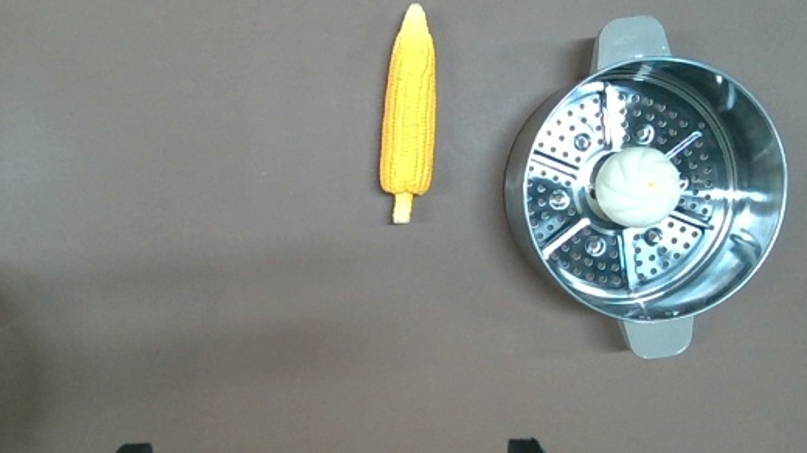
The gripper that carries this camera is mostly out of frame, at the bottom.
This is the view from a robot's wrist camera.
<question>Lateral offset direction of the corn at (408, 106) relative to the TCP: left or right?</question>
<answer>To line up with the corn at (408, 106), the gripper must shift right.</answer>
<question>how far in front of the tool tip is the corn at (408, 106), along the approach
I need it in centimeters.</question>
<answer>Along the tool axis, the corn at (408, 106) sits beyond the tool tip by 40.9 cm.</answer>
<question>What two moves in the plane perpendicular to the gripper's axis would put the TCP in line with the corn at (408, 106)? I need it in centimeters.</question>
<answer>The in-plane displacement from the gripper axis to the corn at (408, 106) amounts to 4.8 cm right and 13.0 cm up.</answer>
